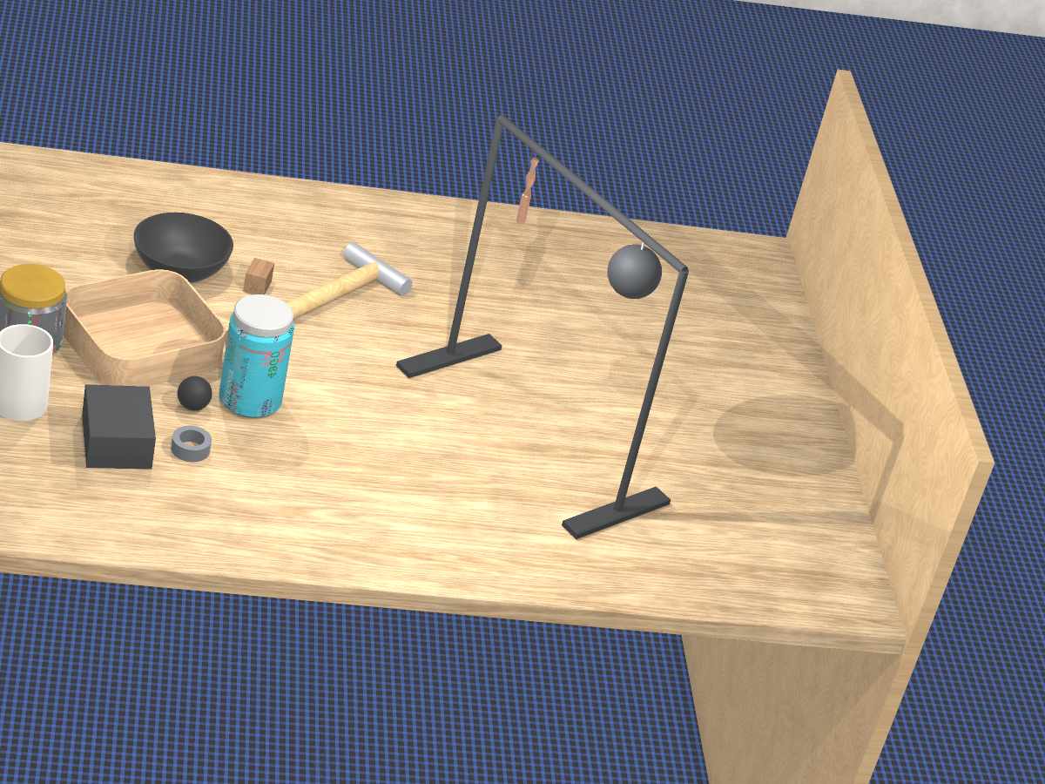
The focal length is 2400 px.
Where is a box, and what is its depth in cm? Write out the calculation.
Location: (118, 427)
Opposite edges: (82, 426), (154, 427)
Size in the image = sqrt((154 - 82)**2 + (427 - 426)**2) = 72 px
True size ~ 8.7 cm
Depth = focal length * true size / size in the image = 2400 * 8.7 / 72 = 290.0 cm
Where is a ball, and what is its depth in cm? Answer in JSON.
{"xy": [194, 393], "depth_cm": 306.8}
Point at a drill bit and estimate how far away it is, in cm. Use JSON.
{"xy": [527, 193], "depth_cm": 307.0}
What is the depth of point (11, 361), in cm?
296.2
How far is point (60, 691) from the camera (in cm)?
372.7
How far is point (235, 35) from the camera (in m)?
5.469
